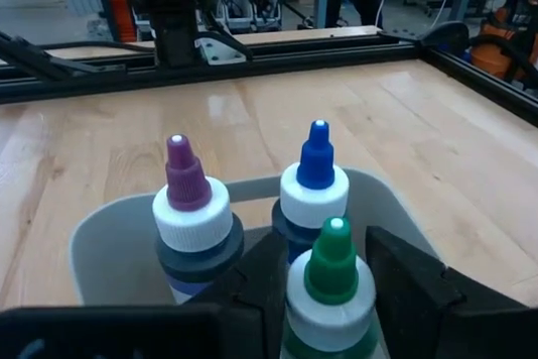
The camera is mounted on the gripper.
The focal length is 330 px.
Q: The arm nudges the blue-tipped bottle at (312, 201) directly toward the purple-tipped bottle at (198, 245). In which image direction does the blue-tipped bottle at (312, 201) move, right or left?
A: Left.
Q: For someone opposite the camera, to bring the purple-tipped bottle at (198, 245) closer to the blue-tipped bottle at (312, 201), should I say move it to your left or right?
A: Left.
